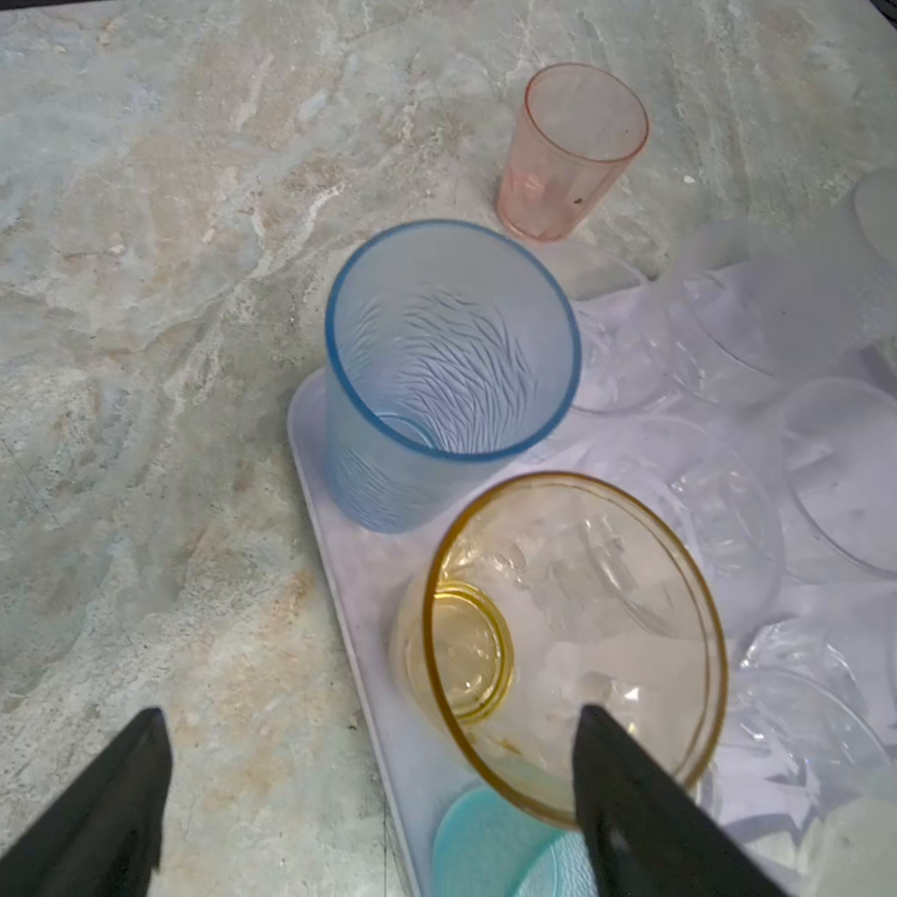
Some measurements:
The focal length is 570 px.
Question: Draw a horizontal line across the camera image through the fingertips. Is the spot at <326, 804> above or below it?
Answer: Below.

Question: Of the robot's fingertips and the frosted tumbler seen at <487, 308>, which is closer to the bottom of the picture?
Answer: The robot's fingertips.

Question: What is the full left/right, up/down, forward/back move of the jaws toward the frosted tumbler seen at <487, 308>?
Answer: Right 4.6 cm, up 2.2 cm and forward 14.8 cm.

